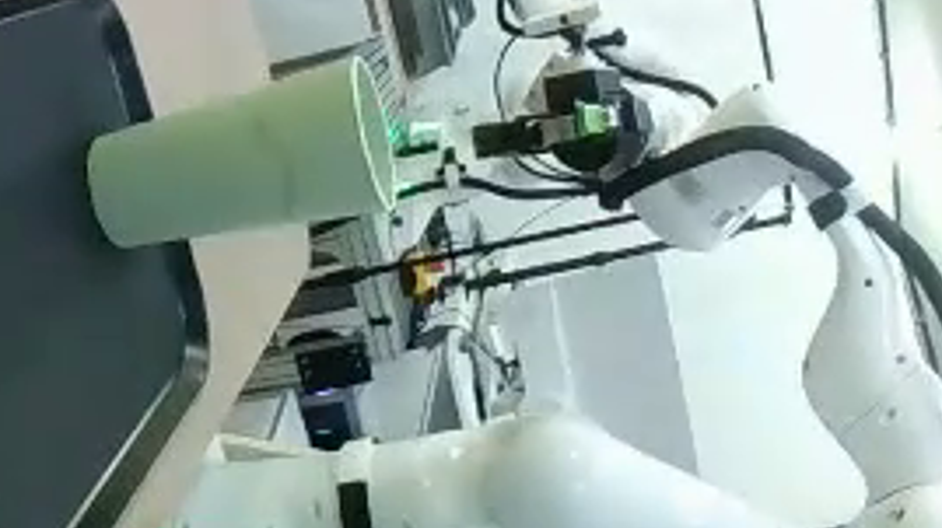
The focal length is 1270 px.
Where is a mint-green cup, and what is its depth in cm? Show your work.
Position in the image: (292, 152)
Opposite edges: (227, 98), (252, 225)
Size in the image = √((252 − 227)² + (225 − 98)²) = 129 px
Real size ≈ 6.9 cm
Distance = focal length × real size ÷ size in the image = 1270 × 6.9 ÷ 129 = 67.9 cm
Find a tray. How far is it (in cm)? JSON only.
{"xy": [61, 344], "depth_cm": 62.0}
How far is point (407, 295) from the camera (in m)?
2.83
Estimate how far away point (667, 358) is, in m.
2.62
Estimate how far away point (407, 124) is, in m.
2.73
